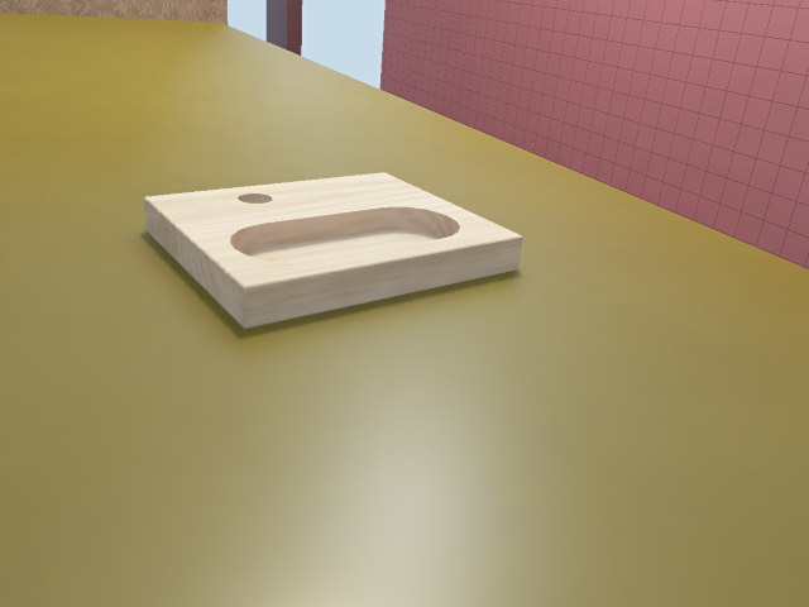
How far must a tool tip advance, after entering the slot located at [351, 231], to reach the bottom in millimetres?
11
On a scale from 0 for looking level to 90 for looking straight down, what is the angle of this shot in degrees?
25
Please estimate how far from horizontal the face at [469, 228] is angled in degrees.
0
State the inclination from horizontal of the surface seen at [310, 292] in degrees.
90
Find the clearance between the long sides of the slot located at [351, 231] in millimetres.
42
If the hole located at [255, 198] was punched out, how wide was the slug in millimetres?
15
